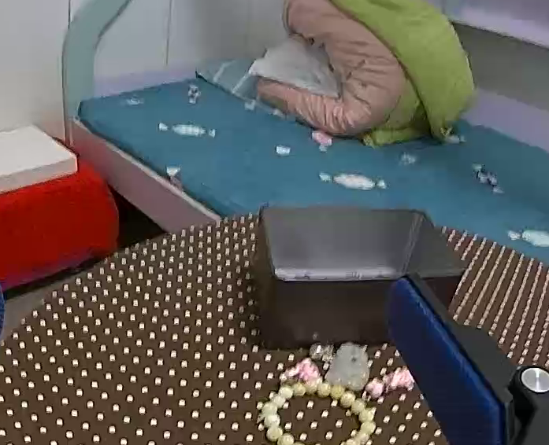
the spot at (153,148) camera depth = 1255 millimeters
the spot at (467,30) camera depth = 1635 millimeters
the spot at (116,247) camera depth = 1426 millimeters
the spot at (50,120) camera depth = 1430 millimeters
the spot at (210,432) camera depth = 275 millimeters
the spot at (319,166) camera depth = 1287 millimeters
